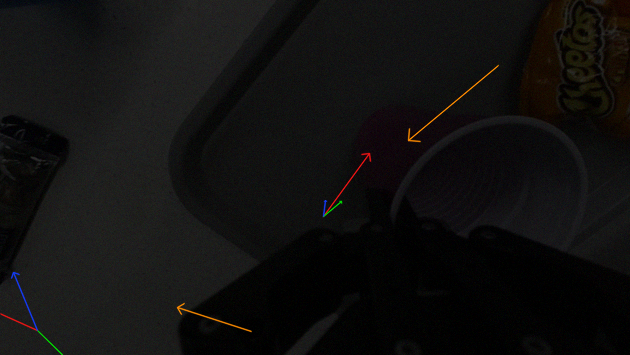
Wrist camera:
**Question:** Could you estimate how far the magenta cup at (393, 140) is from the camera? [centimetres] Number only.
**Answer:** 18.4

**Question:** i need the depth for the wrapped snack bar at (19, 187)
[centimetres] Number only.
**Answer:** 27.7

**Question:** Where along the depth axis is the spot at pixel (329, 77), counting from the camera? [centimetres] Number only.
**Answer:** 26.0

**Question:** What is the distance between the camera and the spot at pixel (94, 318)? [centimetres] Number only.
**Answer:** 35.2

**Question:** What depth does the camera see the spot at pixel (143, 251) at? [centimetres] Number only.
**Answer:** 32.2

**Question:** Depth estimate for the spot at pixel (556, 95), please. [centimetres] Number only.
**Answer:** 22.7

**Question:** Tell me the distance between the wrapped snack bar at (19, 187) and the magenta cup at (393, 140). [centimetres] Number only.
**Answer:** 28.6

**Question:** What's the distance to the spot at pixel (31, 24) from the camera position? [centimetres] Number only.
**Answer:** 24.6

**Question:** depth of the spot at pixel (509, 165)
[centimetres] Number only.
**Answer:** 18.6

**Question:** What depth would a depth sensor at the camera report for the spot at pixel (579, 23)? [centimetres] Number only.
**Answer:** 21.9

